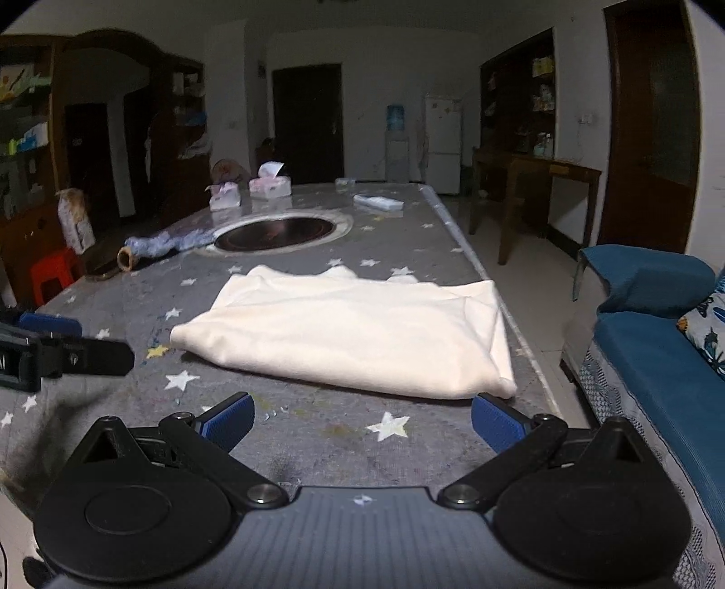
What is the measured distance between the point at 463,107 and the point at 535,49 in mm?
1843

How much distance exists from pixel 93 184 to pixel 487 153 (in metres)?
4.86

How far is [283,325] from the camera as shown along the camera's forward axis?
0.27 meters

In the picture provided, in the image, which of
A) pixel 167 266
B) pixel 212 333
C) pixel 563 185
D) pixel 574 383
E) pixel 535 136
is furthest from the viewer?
pixel 535 136

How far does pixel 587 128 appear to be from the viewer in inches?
72.44

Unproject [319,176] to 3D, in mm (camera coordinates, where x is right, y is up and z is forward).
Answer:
(-644, 2054, 4750)

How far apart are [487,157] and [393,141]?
260.3 cm

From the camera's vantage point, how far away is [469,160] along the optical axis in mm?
4294

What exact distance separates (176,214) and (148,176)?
0.65 m

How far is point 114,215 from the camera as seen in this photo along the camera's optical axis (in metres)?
3.82

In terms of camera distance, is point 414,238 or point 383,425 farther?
point 414,238

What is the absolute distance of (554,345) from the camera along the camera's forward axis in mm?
1401

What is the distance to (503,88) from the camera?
3333mm

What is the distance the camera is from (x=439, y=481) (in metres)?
0.17

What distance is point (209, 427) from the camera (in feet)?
0.30

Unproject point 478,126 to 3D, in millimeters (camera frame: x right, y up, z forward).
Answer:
(1714, 2745, 4202)

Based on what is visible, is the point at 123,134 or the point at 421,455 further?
the point at 123,134
